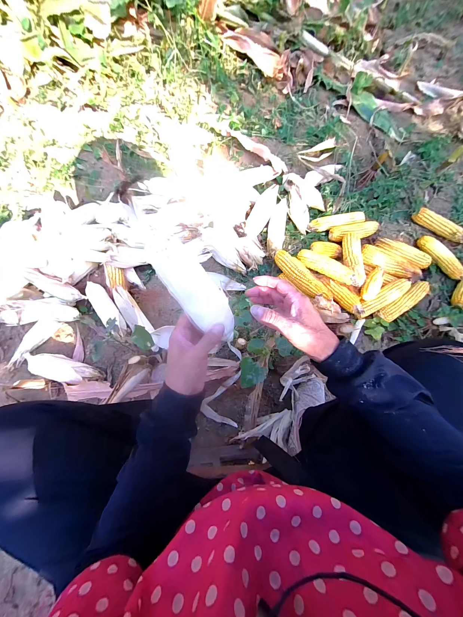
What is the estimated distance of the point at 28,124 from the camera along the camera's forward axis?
37.93 inches

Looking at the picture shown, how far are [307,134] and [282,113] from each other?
19.9cm

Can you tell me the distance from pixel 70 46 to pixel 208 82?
606 millimetres

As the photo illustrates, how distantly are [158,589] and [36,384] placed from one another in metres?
0.626

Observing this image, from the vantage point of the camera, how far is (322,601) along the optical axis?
164 mm

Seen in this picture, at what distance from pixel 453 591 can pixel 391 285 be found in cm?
69.2

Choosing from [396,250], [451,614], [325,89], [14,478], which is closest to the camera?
[451,614]

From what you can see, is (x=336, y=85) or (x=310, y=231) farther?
(x=336, y=85)

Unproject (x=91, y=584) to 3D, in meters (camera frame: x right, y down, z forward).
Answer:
(-0.126, 0.248, 0.201)

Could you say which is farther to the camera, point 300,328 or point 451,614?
point 300,328

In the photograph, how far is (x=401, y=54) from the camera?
103.0 cm

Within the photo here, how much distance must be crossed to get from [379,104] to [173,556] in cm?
153.7

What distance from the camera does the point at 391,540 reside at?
20.3 cm

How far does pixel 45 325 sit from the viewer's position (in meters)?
0.678

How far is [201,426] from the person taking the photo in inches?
25.44

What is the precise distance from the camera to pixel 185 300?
0.988ft

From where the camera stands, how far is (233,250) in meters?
0.733

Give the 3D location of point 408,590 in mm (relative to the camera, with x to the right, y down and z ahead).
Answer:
(128, 204, 161)

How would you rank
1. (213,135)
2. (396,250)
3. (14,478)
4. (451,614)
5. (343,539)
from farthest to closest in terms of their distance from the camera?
(213,135), (396,250), (14,478), (343,539), (451,614)

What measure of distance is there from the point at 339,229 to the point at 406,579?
81.4 cm

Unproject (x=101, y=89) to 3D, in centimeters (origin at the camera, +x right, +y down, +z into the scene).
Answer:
(-58.7, -98.8, 101.0)

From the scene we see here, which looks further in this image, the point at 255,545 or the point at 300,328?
the point at 300,328

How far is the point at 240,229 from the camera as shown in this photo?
29.50 inches
